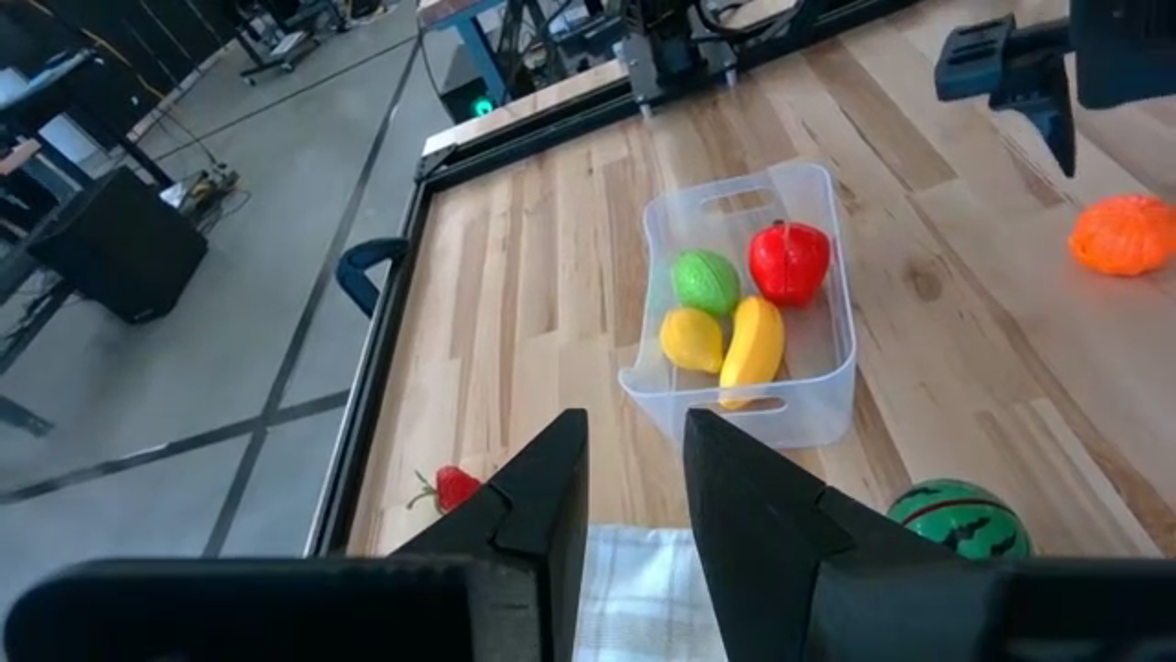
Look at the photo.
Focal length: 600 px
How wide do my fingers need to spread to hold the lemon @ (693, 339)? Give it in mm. Approx. 47 mm
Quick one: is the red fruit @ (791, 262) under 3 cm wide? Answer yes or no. No
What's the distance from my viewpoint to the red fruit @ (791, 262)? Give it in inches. Approx. 15.6 in
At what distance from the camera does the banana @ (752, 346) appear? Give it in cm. Approx. 39.3 cm
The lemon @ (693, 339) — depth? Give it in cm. Approx. 40.9 cm
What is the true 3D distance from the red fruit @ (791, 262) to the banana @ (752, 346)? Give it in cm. Approx. 6.2 cm
